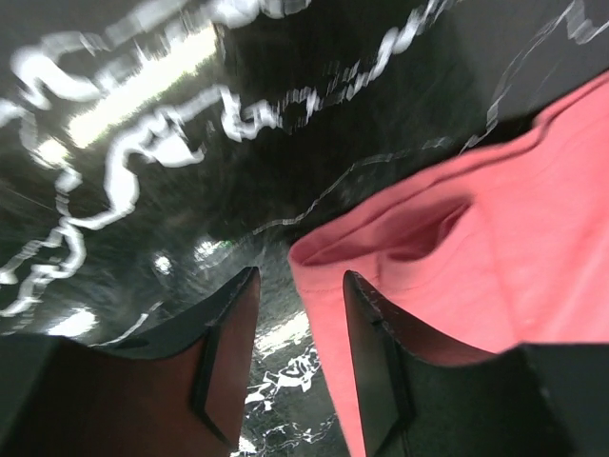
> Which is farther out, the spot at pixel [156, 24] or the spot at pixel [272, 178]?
spot at pixel [272, 178]
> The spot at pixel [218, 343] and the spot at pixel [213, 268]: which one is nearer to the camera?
spot at pixel [218, 343]
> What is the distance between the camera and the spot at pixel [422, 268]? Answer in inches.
6.9
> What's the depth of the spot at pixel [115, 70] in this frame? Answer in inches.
5.4
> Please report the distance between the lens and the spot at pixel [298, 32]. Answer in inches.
5.5
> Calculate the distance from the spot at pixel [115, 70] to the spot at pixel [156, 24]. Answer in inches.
0.9
